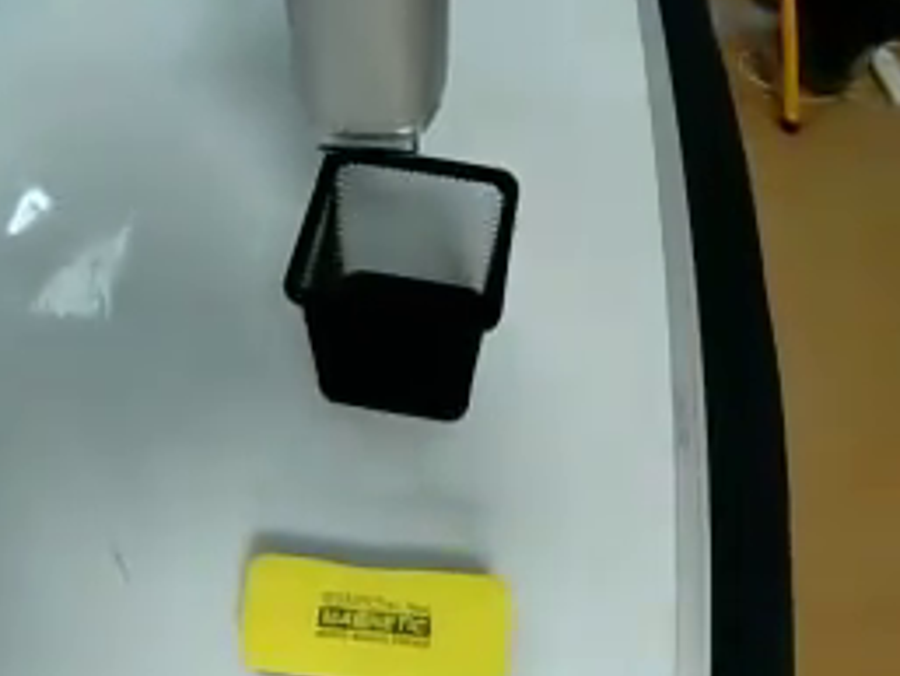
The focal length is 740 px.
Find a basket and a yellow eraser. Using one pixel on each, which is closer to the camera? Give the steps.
Basket: at (418, 239), depth ≈ 32.2 cm
Yellow eraser: at (418, 628), depth ≈ 29.0 cm
Depths: 29.0 < 32.2
Closer to the camera: yellow eraser
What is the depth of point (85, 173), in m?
0.378
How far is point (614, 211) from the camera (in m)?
0.405
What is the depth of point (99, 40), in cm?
41.8
